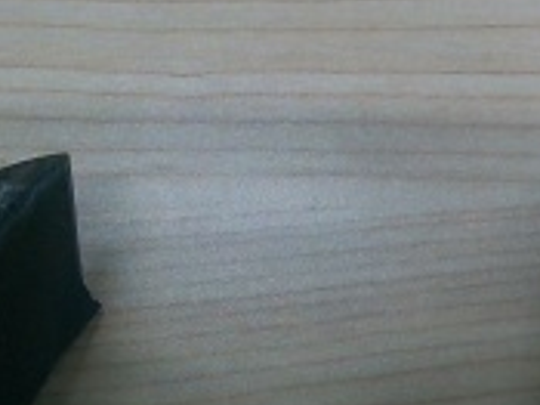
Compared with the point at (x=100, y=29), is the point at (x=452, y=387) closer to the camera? yes
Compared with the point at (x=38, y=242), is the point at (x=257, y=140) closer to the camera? no
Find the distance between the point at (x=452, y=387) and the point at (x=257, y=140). about 49mm
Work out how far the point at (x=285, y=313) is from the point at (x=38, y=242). about 38mm
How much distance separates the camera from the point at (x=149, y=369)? about 98mm
